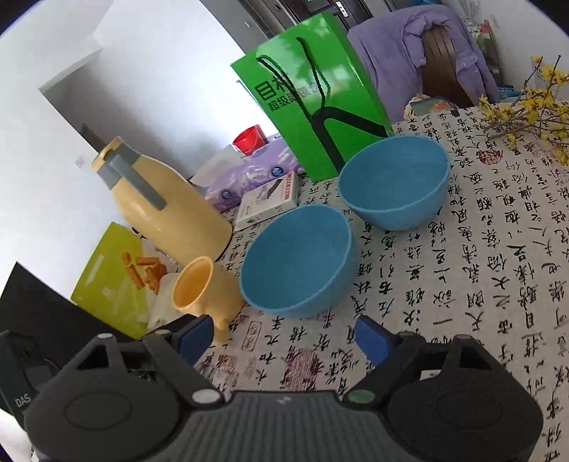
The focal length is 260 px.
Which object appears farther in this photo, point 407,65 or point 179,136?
point 179,136

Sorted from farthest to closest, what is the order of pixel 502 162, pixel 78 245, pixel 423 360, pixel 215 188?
pixel 78 245 → pixel 215 188 → pixel 502 162 → pixel 423 360

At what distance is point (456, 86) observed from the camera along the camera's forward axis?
2.110 feet

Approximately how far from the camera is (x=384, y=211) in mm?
256

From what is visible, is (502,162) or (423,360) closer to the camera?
(423,360)

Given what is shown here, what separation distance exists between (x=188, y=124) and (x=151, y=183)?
2.932 metres

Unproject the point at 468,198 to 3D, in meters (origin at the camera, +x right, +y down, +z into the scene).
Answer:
(0.240, -0.076, 0.280)

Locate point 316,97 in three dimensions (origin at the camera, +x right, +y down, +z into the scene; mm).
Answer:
(48, -242, 347)

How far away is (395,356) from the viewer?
0.242 ft

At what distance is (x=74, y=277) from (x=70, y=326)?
2.125 meters

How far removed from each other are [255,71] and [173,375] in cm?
41.5

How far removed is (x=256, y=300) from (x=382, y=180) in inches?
9.47

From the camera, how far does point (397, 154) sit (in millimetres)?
329

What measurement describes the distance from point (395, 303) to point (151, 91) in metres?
3.378

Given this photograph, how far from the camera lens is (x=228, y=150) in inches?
21.73

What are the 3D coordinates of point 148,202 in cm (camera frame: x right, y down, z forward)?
(-23.5, -9.3, 40.5)

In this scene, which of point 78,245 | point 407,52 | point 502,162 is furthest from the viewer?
point 78,245

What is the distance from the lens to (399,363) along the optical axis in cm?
6.9

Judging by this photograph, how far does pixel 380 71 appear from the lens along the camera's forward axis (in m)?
0.739

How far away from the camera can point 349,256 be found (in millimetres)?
255

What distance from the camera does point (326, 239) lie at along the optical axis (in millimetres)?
343

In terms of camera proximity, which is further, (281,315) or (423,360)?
(281,315)

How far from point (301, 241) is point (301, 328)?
0.386 ft
